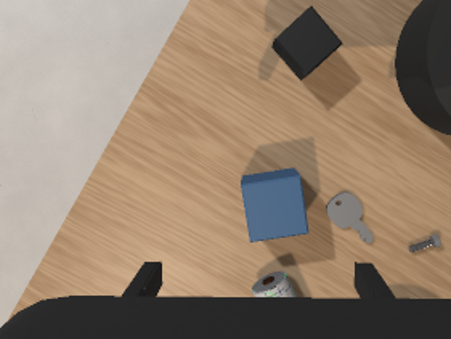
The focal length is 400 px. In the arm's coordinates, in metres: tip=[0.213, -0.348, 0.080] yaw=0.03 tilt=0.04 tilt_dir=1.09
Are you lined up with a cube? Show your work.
Cube: pixel (273, 204)
Going straight down, the gripper lands at: (254, 208)
Offset right in the picture ≈ 0.011 m
Offset up in the picture ≈ 0.002 m
Picture right, in the arm's axes = (cos(yaw), sin(yaw)) = (cos(0.03), sin(0.03)) = (1.000, 0.030)
Picture up, in the arm's axes = (-sin(yaw), cos(yaw)) = (-0.030, 1.000)
Move = offset right × picture right + offset up × picture up = 0.011 × (1.000, 0.030) + 0.002 × (-0.030, 1.000) = (0.011, 0.002) m
New position = tip + move = (0.213, -0.348) + (0.011, 0.002) = (0.224, -0.346) m
Length of the move = √(0.011² + 0.002²) = 0.011 m
Lined up (within 0.02 m)? 0.011 < 0.02, so yes
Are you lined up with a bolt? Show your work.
Bolt: pixel (424, 245)
Going straight down, the gripper lands at: (254, 208)
Offset right in the picture ≈ 0.117 m
Offset up in the picture ≈ -0.034 m
Picture right, in the arm's axes = (cos(yaw), sin(yaw)) = (cos(0.03), sin(0.03)) = (1.000, 0.030)
Picture up, in the arm's axes = (-sin(yaw), cos(yaw)) = (-0.030, 1.000)
Move = offset right × picture right + offset up × picture up = 0.117 × (1.000, 0.030) + (-0.034) × (-0.030, 1.000) = (0.118, -0.030) m
New position = tip + move = (0.213, -0.348) + (0.118, -0.030) = (0.331, -0.378) m
Length of the move = √(0.118² + (-0.030)²) = 0.122 m
Lined up (within 0.02 m)? 0.122 ≥ 0.02, so no
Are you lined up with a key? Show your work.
Key: pixel (349, 214)
Going straight down, the gripper lands at: (254, 208)
Offset right in the picture ≈ 0.066 m
Offset up in the picture ≈ -0.013 m
Picture right, in the arm's axes = (cos(yaw), sin(yaw)) = (cos(0.03), sin(0.03)) = (1.000, 0.030)
Picture up, in the arm's axes = (-sin(yaw), cos(yaw)) = (-0.030, 1.000)
Move = offset right × picture right + offset up × picture up = 0.066 × (1.000, 0.030) + (-0.013) × (-0.030, 1.000) = (0.066, -0.011) m
New position = tip + move = (0.213, -0.348) + (0.066, -0.011) = (0.279, -0.359) m
Length of the move = √(0.066² + (-0.011)²) = 0.067 m
Lined up (within 0.02 m)? 0.067 ≥ 0.02, so no
